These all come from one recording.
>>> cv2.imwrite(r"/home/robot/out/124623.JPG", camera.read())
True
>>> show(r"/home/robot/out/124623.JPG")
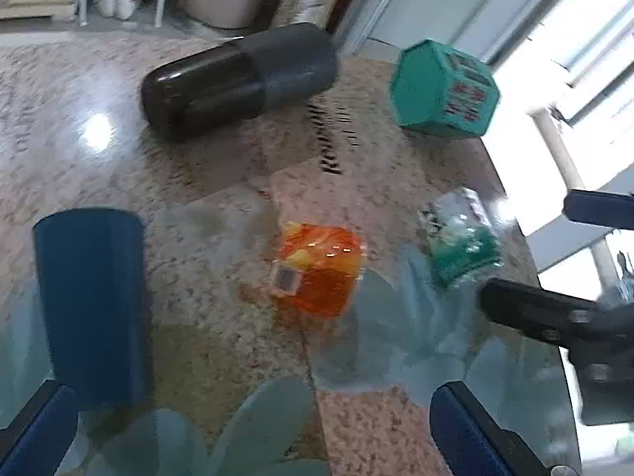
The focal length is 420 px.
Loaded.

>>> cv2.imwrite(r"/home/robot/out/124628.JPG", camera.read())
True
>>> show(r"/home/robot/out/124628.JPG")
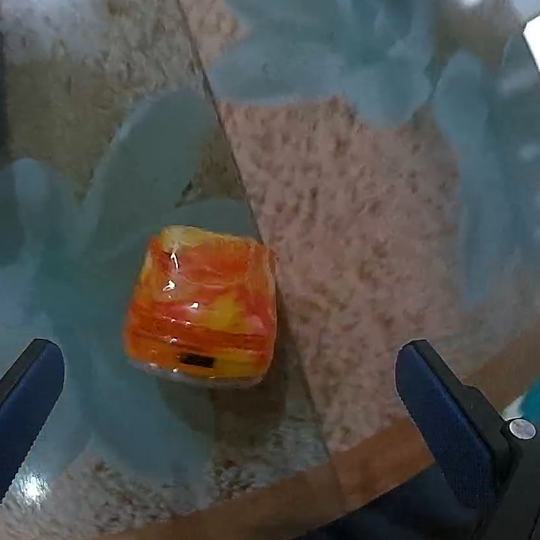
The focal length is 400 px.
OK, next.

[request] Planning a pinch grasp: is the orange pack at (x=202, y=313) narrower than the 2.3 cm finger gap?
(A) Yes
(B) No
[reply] (B) No
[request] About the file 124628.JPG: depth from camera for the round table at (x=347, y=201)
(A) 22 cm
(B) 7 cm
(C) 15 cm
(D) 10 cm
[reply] (A) 22 cm
